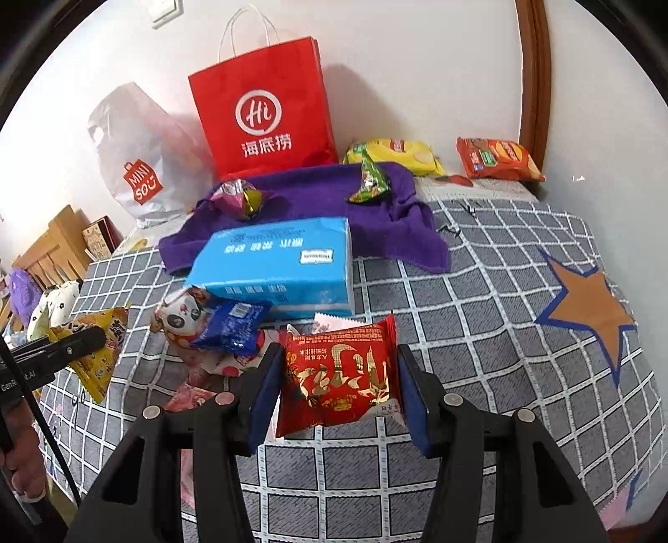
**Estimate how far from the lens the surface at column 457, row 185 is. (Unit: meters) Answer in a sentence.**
The surface at column 457, row 185 has a depth from the camera of 0.398 m.

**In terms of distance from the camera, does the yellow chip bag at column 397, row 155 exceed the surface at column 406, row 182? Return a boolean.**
true

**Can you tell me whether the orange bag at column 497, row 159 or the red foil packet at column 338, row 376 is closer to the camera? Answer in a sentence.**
Depth-wise, of the orange bag at column 497, row 159 and the red foil packet at column 338, row 376, the nearer is the red foil packet.

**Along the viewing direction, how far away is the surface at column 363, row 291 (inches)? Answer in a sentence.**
The z-distance from the camera to the surface at column 363, row 291 is 9.9 in.

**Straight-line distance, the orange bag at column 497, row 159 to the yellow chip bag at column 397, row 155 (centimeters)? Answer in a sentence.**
Between the orange bag at column 497, row 159 and the yellow chip bag at column 397, row 155, the distance is 21.1 cm.

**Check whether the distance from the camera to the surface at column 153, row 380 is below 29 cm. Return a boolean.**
true

